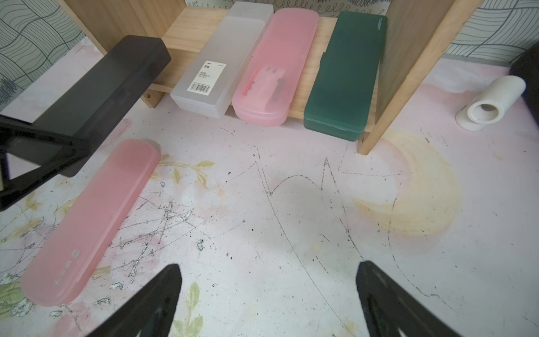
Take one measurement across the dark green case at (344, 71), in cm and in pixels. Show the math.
Actual span: about 7.0 cm
Edges: (319, 65), (375, 80)
Span in pixels = sqrt((375 - 319)^2 + (80 - 65)^2) = 58 px
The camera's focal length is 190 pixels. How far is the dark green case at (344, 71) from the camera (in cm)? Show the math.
Distance = focal length * actual span / span in pixels = 190 * 7.0 / 58 = 22.9 cm
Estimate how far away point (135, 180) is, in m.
0.280
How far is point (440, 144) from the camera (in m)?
0.283
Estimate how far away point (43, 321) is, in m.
0.227
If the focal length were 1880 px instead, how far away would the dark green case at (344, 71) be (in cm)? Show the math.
Distance = focal length * actual span / span in pixels = 1880 * 7.0 / 58 = 226.9 cm
